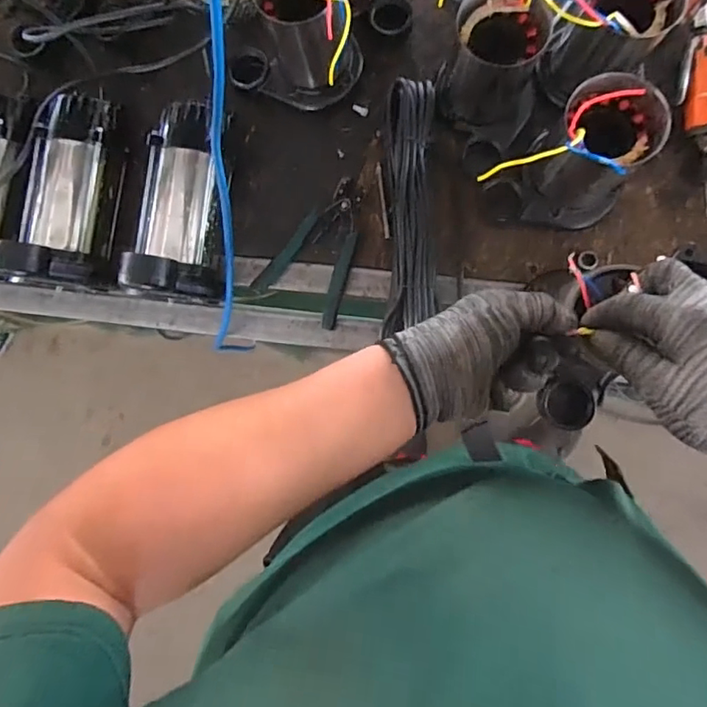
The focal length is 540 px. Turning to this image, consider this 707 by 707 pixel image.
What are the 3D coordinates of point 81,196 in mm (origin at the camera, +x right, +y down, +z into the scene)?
(-331, -192, 625)

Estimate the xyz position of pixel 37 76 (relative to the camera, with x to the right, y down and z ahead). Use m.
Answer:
(-0.444, -0.386, 0.690)

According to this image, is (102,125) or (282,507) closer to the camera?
(282,507)

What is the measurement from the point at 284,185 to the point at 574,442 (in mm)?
1032

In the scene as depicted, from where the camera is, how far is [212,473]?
0.346 m

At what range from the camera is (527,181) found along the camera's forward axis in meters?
0.617

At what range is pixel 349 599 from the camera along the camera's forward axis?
1.022 feet

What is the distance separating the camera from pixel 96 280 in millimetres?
621

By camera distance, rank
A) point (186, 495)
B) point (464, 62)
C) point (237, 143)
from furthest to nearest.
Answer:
point (237, 143), point (464, 62), point (186, 495)

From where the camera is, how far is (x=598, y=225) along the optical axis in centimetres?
64.6

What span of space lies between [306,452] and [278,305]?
0.335 meters

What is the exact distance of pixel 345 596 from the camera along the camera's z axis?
314 millimetres

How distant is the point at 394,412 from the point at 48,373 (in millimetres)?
1517

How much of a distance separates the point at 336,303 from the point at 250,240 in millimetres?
142

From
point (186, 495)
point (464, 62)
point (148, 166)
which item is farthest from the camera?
point (148, 166)

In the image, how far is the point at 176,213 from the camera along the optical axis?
1.994ft

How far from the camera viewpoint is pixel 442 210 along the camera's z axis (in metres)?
0.646

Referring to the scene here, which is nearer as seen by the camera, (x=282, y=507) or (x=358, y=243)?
(x=282, y=507)

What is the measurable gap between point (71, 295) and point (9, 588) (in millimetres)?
467

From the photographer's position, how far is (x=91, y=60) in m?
0.656

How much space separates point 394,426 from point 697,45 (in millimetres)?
599

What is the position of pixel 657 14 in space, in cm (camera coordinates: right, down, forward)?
(30.5, -34.2, 50.1)

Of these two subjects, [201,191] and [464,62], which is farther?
[201,191]
